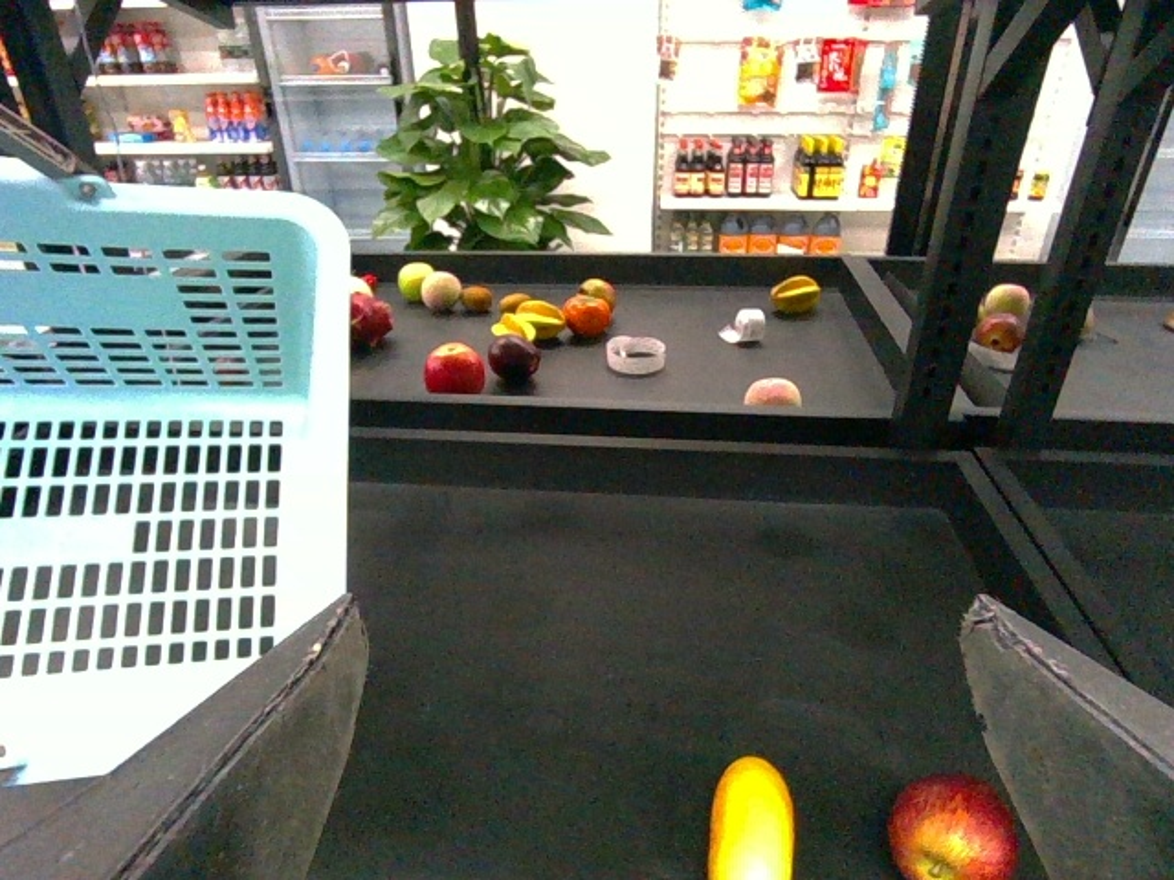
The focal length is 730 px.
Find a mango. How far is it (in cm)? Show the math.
Location: (751, 822)
Opposite edges: (710, 817), (793, 817)
Size in the image = 793 - 710 = 83 px
Actual size ≈ 5.5 cm
Depth = focal length × actual size / size in the image = 730 × 5.5 / 83 = 48.4 cm
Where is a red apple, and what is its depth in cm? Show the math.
Location: (454, 367)
Opposite edges: (424, 367), (487, 367)
Size in the image = 487 - 424 = 63 px
Actual size ≈ 9.2 cm
Depth = focal length × actual size / size in the image = 730 × 9.2 / 63 = 106.6 cm
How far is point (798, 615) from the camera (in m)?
0.72
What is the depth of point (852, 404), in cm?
109.1
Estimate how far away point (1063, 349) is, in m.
0.82
